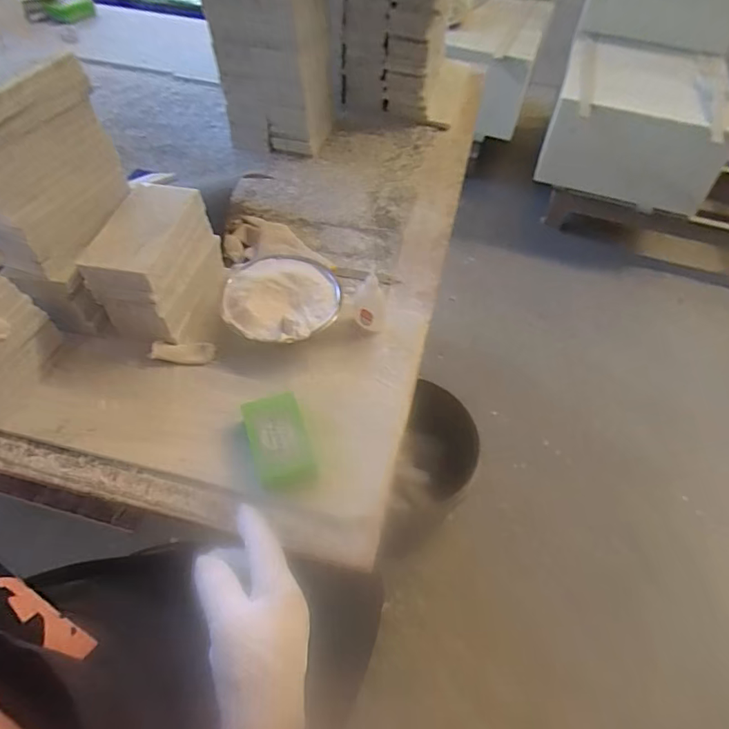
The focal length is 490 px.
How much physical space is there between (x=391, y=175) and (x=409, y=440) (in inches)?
22.91

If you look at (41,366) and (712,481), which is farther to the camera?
(712,481)

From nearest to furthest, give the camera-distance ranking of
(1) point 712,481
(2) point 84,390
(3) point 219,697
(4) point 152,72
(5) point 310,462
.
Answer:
(3) point 219,697, (5) point 310,462, (2) point 84,390, (4) point 152,72, (1) point 712,481

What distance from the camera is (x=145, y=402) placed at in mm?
551

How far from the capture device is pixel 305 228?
29.58 inches

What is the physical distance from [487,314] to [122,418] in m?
1.435

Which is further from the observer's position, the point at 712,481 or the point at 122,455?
the point at 712,481

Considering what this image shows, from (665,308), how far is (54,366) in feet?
6.014

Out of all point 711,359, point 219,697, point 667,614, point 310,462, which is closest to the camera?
point 219,697

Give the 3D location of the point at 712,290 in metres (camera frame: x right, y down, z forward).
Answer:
(1.259, -0.268, 1.760)

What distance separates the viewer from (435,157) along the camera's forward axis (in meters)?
0.874

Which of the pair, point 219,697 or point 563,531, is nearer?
point 219,697

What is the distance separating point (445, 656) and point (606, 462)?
2.290 ft

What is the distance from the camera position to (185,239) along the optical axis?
55.8 centimetres

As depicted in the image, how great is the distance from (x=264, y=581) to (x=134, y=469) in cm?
22.8

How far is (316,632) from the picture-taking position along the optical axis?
688 mm

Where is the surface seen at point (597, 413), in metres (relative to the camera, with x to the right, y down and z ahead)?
(0.717, 0.150, 1.499)

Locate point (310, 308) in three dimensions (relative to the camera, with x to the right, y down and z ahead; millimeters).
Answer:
(-66, -70, 602)

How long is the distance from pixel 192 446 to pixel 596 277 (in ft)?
5.630

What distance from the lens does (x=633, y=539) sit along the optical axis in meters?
1.303

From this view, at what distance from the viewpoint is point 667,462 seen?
1385mm

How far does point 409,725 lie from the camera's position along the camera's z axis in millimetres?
1057

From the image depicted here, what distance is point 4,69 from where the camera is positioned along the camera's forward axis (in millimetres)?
433
